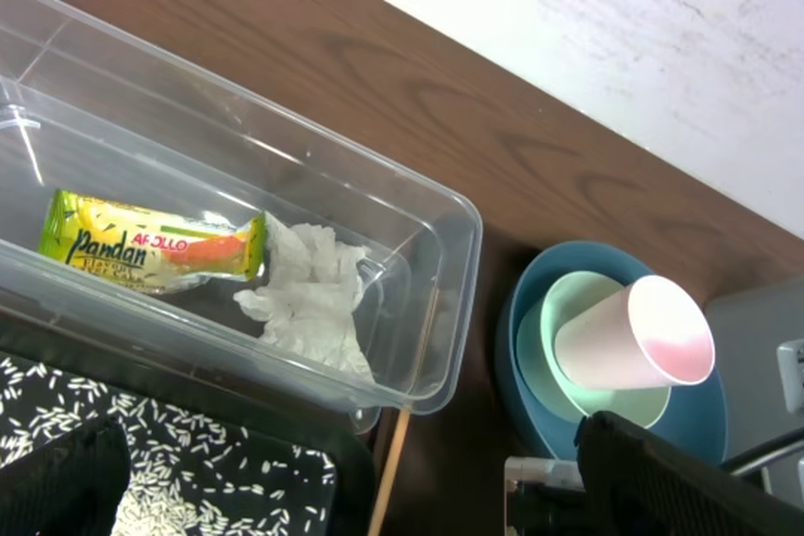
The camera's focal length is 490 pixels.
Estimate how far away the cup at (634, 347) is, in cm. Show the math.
Real span ~ 6.8 cm
Edges: (630, 286), (637, 387)
Apparent span = sqrt((637 - 630)**2 + (387 - 286)**2) = 101 px
Distance from the camera = focal length * real span / apparent span = 490 * 6.8 / 101 = 33.0 cm
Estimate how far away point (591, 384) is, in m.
0.349
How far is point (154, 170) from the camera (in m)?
0.336
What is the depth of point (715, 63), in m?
0.467
